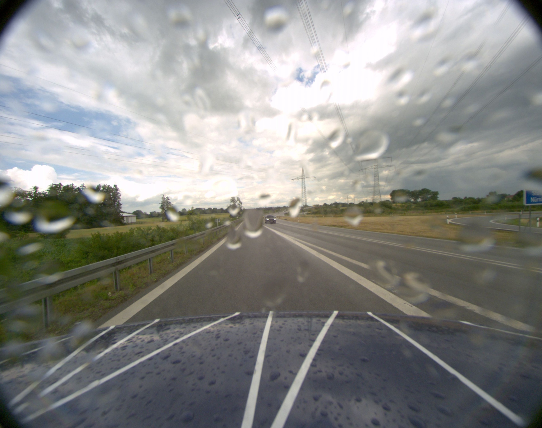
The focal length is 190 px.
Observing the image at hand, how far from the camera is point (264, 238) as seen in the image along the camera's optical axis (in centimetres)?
1325

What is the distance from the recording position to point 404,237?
12.7 m

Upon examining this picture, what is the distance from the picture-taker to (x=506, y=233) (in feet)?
44.9

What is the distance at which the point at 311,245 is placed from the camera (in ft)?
31.9

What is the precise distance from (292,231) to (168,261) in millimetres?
11777

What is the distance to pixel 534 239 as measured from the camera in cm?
1113

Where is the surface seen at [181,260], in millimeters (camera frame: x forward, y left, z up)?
(7439, 3527, -1748)

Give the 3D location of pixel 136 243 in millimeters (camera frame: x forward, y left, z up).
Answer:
(8741, 6208, -1282)

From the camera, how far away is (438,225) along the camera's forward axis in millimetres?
23423

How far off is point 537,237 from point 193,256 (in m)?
20.2

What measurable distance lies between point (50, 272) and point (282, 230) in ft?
51.2

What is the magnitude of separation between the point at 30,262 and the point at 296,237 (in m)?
12.3

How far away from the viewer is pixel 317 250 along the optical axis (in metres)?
8.31

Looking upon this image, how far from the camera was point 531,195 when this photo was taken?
8.98 metres

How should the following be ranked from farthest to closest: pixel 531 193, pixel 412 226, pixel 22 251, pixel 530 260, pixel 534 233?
pixel 412 226
pixel 534 233
pixel 531 193
pixel 22 251
pixel 530 260

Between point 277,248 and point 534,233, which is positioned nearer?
point 277,248

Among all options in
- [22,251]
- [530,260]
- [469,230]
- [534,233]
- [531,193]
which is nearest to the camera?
[530,260]

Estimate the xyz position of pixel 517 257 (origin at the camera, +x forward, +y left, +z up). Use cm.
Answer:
(663, -856, -146)

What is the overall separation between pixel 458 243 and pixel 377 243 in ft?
14.1

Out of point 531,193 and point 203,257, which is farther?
point 531,193

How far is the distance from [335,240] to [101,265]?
36.9ft

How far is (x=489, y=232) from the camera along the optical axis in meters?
15.2

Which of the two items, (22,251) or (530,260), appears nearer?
(530,260)
